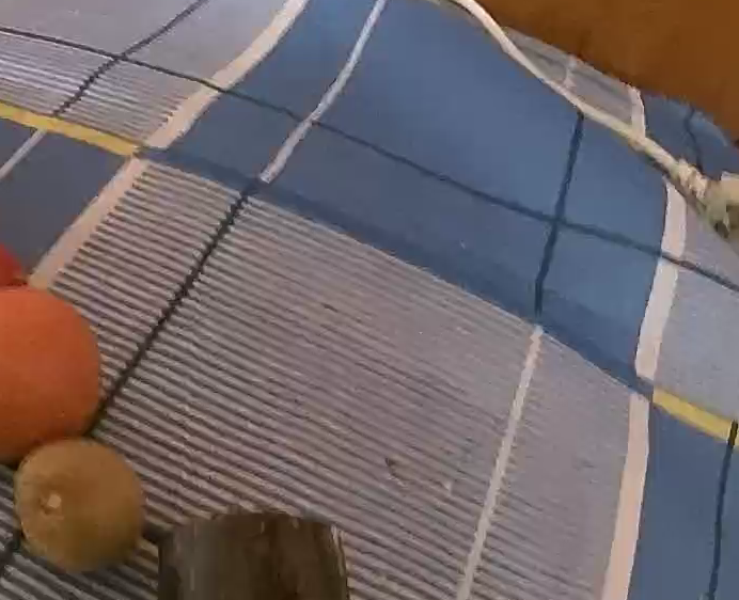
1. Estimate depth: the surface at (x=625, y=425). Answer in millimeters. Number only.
183
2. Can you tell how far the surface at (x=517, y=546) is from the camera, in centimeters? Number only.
14.9
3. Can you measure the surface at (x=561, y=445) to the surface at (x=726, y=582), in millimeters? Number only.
67
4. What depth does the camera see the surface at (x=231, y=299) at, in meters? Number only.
0.172
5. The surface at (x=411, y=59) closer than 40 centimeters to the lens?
yes
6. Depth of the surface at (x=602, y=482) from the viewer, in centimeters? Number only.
16.8
